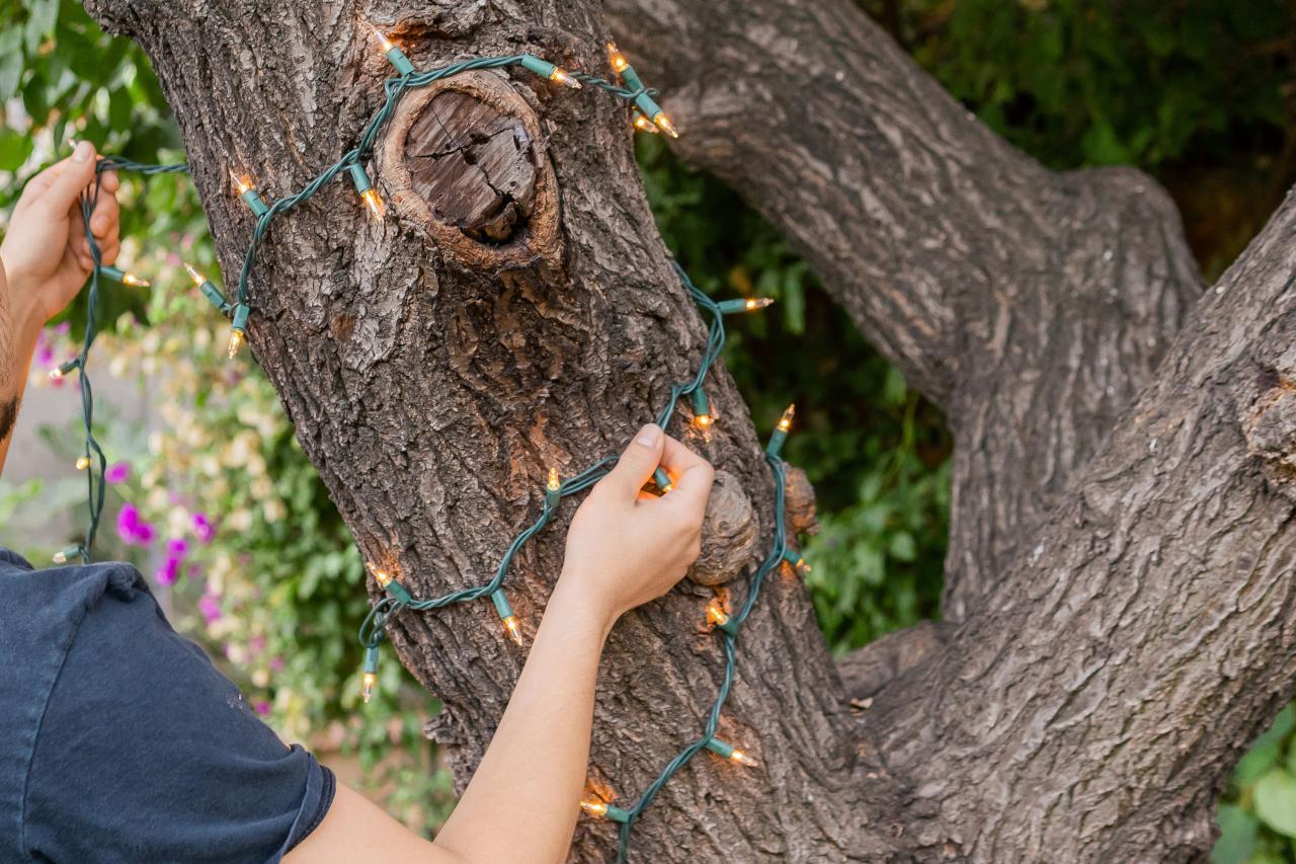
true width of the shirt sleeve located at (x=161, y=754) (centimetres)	17.3
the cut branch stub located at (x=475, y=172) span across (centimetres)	10.7
